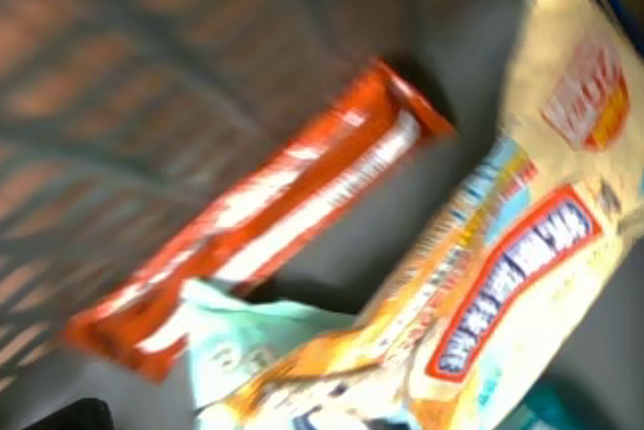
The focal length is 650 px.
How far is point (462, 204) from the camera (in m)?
0.20
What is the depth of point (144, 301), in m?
0.26
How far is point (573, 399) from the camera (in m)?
0.29
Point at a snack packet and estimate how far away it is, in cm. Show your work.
Pixel: (253, 227)
Opposite edges: (106, 358), (417, 90)
Size in pixels = √((417 - 106)² + (358 - 90)²) = 411 px
Real size ≈ 17.0 cm
Distance = focal length × real size / size in pixels = 650 × 17.0 / 411 = 26.9 cm
